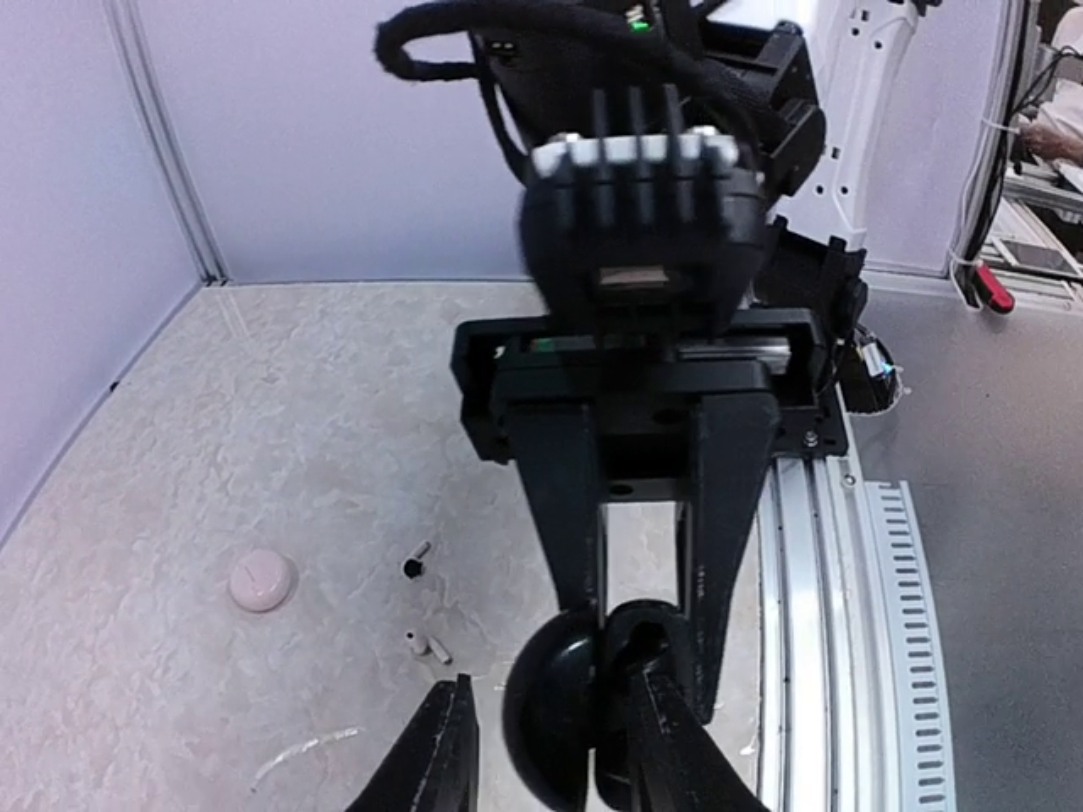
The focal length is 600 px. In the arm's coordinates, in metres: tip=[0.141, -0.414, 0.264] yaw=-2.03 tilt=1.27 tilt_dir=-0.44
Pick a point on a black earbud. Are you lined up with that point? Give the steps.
Black earbud: pixel (413, 560)
Where the gripper would land if lowered straight down: (556, 723)
Offset right in the image ≈ -0.112 m
Offset up in the image ≈ 0.189 m
Image right, in the arm's axes = (cos(yaw), sin(yaw)) = (cos(-2.03), sin(-2.03)) = (-0.443, -0.896)
Image up, in the arm's axes = (-sin(yaw), cos(yaw)) = (0.896, -0.443)
Move = offset right × image right + offset up × image up = -0.112 × (-0.443, -0.896) + 0.189 × (0.896, -0.443) = (0.219, 0.017) m
Goal = tip + move = (0.141, -0.414) + (0.219, 0.017) = (0.360, -0.397) m
Distance to move = √(0.219² + 0.017²) = 0.220 m
Lined up (within 0.02 m)? 0.220 ≥ 0.02, so no
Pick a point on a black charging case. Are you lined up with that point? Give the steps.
Black charging case: pixel (650, 652)
Where the gripper would land if lowered straight down: (556, 723)
Offset right in the image ≈ 0.019 m
Offset up in the image ≈ 0.016 m
Image right, in the arm's axes = (cos(yaw), sin(yaw)) = (cos(-2.03), sin(-2.03)) = (-0.443, -0.896)
Image up, in the arm's axes = (-sin(yaw), cos(yaw)) = (0.896, -0.443)
Move = offset right × image right + offset up × image up = 0.019 × (-0.443, -0.896) + 0.016 × (0.896, -0.443) = (0.006, -0.024) m
Goal = tip + move = (0.141, -0.414) + (0.006, -0.024) = (0.147, -0.438) m
Distance to move = √(0.006² + (-0.024)²) = 0.025 m
Lined up (within 0.02 m)? 0.025 ≥ 0.02, so no
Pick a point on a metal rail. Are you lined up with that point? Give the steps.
Metal rail: pixel (848, 643)
Where the gripper would land if lowered straight down: (556, 723)
Offset right in the image ≈ 0.175 m
Offset up in the image ≈ 0.102 m
Image right, in the arm's axes = (cos(yaw), sin(yaw)) = (cos(-2.03), sin(-2.03)) = (-0.443, -0.896)
Image up, in the arm's axes = (-sin(yaw), cos(yaw)) = (0.896, -0.443)
Move = offset right × image right + offset up × image up = 0.175 × (-0.443, -0.896) + 0.102 × (0.896, -0.443) = (0.014, -0.202) m
Goal = tip + move = (0.141, -0.414) + (0.014, -0.202) = (0.155, -0.616) m
Distance to move = √(0.014² + (-0.202)²) = 0.202 m
Lined up (within 0.02 m)? 0.202 ≥ 0.02, so no
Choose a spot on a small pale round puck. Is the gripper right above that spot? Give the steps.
Small pale round puck: pixel (259, 581)
Where the gripper would land if lowered straight down: (556, 723)
Offset right in the image ≈ -0.227 m
Offset up in the image ≈ 0.166 m
Image right, in the arm's axes = (cos(yaw), sin(yaw)) = (cos(-2.03), sin(-2.03)) = (-0.443, -0.896)
Image up, in the arm's axes = (-sin(yaw), cos(yaw)) = (0.896, -0.443)
Move = offset right × image right + offset up × image up = -0.227 × (-0.443, -0.896) + 0.166 × (0.896, -0.443) = (0.249, 0.130) m
Goal = tip + move = (0.141, -0.414) + (0.249, 0.130) = (0.390, -0.284) m
Distance to move = √(0.249² + 0.130²) = 0.281 m
Lined up (within 0.02 m)? 0.281 ≥ 0.02, so no
